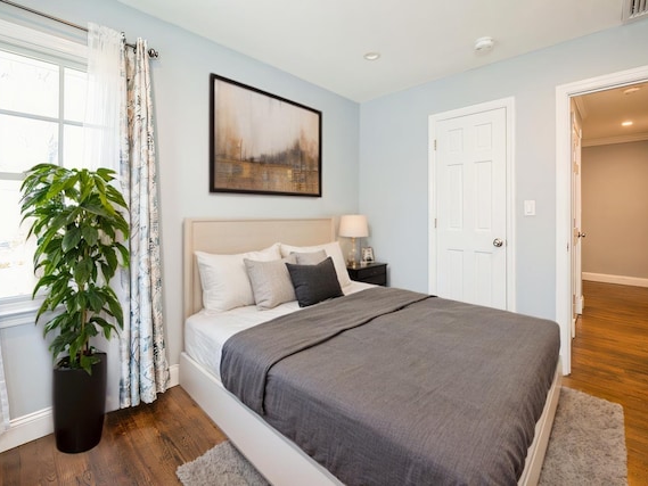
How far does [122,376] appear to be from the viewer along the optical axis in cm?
214

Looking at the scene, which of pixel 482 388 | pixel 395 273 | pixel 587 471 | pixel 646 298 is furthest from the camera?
pixel 646 298

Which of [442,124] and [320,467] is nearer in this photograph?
[320,467]

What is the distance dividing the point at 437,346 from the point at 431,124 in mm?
2504

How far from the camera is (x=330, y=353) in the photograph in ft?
5.19

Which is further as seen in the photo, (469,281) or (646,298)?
(646,298)

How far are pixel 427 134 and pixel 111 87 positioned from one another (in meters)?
2.72

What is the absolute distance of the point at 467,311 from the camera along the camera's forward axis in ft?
7.28

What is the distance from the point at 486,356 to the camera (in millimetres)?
1535

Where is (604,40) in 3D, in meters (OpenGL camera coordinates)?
(2.07, 1.50, -2.43)

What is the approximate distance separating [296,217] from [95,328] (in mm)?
1913

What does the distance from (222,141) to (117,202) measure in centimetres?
109

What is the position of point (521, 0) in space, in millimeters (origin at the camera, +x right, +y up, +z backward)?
(1249, 1534, -2100)

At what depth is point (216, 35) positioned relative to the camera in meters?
2.61

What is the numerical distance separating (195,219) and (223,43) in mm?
1422

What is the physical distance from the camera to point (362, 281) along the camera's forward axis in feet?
11.8

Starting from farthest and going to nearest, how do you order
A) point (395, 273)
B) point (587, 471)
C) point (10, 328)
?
point (395, 273), point (10, 328), point (587, 471)

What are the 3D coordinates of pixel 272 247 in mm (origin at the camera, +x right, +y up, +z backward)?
(-430, -39, -2901)

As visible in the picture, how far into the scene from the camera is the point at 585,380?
8.20 feet

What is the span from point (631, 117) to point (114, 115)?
233 inches

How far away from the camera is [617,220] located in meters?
5.65

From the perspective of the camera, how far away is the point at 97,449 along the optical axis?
1877mm

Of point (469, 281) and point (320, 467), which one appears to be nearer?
point (320, 467)
